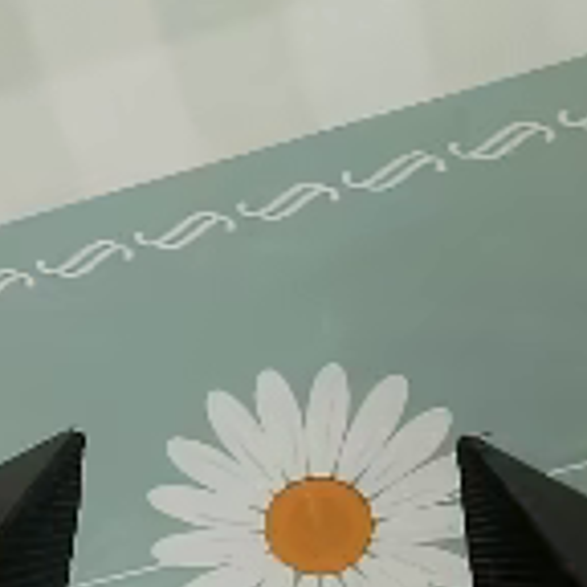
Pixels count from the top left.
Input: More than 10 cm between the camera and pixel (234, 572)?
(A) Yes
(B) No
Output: A
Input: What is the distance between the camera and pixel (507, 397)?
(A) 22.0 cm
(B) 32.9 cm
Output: B
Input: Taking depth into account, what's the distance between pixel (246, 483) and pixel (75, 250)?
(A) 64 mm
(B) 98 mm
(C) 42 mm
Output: B
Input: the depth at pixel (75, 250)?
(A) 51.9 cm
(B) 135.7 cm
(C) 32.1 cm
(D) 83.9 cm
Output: C
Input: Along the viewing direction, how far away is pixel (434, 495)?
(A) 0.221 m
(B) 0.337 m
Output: B
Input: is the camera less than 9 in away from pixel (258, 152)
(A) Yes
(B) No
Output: B
